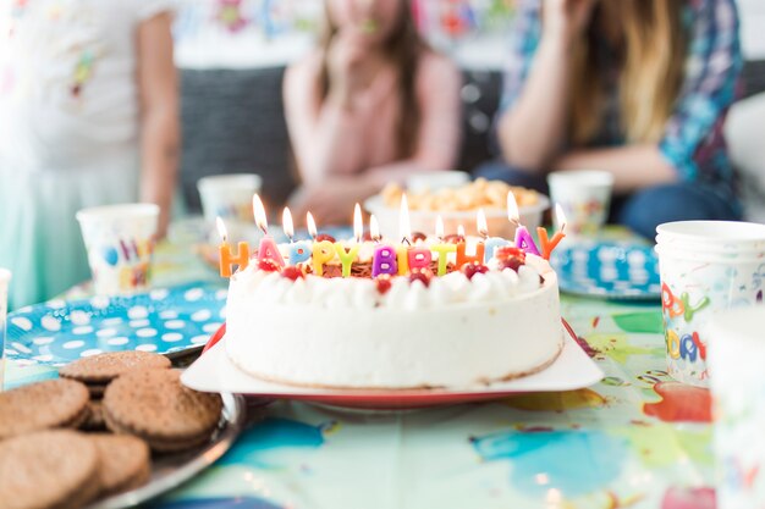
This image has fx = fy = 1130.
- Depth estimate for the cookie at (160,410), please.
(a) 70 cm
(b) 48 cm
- (a) 70 cm
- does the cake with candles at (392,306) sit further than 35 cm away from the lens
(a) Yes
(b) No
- (a) Yes
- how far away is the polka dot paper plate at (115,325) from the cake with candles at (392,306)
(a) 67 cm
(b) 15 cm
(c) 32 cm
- (c) 32 cm
